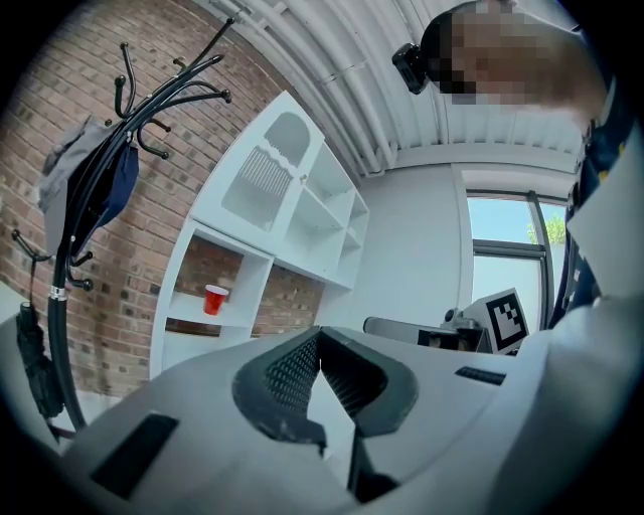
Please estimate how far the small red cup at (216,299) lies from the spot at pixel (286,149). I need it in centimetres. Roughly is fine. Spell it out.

Sixty centimetres

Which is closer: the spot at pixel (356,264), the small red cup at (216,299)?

The small red cup at (216,299)

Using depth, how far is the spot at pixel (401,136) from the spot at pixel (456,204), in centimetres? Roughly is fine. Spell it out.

Ninety-four centimetres

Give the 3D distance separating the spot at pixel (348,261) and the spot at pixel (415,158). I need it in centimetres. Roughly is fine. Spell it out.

One hundred thirty-nine centimetres

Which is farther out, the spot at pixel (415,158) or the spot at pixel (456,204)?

The spot at pixel (415,158)

